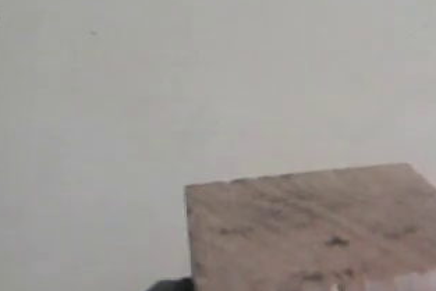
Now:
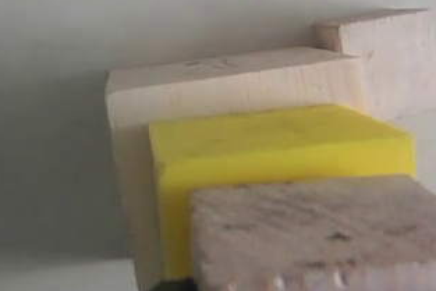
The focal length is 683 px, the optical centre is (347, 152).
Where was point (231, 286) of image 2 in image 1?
moved
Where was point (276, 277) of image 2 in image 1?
moved
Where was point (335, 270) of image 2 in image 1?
moved
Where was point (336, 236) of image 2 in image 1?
moved
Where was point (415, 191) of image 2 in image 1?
moved
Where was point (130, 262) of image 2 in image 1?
out of view
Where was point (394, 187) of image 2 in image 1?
moved
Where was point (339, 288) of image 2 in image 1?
moved
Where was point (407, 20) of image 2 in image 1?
out of view
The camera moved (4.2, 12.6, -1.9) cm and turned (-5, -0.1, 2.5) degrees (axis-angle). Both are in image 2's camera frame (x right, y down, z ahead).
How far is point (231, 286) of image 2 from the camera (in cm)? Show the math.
In image 1: it moved, so can't triangulate
Depth: about 10.0 cm
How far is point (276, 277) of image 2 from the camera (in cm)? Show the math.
In image 1: it moved, so can't triangulate
Depth: about 10.3 cm
